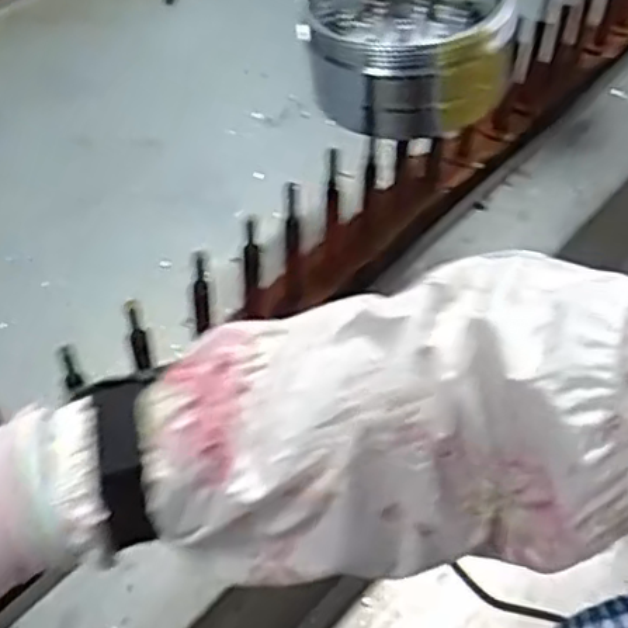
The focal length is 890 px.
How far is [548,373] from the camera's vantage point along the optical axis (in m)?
0.339

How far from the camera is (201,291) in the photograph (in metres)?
0.630

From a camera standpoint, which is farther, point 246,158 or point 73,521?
point 246,158

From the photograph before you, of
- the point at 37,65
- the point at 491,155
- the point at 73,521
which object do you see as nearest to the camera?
the point at 73,521

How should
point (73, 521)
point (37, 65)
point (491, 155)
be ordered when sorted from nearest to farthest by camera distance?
point (73, 521) < point (491, 155) < point (37, 65)

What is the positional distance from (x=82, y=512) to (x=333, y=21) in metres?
0.489

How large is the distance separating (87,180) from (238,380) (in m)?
0.566

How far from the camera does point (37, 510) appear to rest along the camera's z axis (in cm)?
36.9

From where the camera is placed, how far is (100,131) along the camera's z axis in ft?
3.034

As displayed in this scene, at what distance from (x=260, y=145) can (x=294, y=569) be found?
0.588 m

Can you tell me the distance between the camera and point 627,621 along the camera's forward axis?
1.013 ft

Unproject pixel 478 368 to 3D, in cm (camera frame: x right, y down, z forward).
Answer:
(6.6, 2.1, 36.7)

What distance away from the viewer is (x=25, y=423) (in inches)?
15.49

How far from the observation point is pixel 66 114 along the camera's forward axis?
36.78 inches

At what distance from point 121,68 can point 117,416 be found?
2.288ft

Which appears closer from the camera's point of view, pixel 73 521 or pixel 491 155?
pixel 73 521

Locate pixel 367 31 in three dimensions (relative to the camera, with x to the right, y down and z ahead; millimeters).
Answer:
(44, -235, 719)

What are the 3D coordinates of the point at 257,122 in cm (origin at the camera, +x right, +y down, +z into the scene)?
(-6.0, -20.5, 92.9)

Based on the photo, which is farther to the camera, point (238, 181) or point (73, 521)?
point (238, 181)

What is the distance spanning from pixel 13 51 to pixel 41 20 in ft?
0.216

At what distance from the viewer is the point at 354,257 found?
76.8 cm

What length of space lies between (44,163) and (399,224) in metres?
0.376

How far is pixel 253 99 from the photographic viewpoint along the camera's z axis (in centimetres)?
94.8
